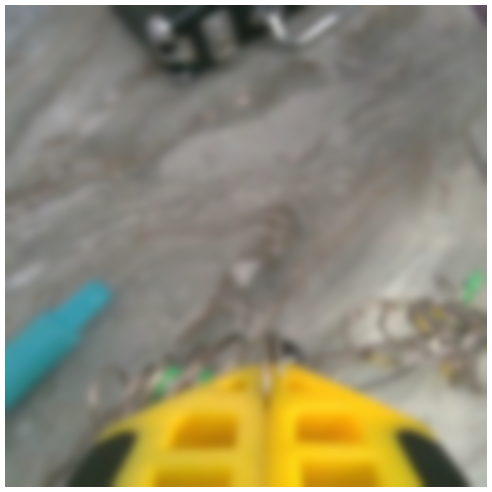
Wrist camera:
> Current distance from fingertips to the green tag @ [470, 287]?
The gap from the gripper tips to the green tag @ [470, 287] is around 208 millimetres.
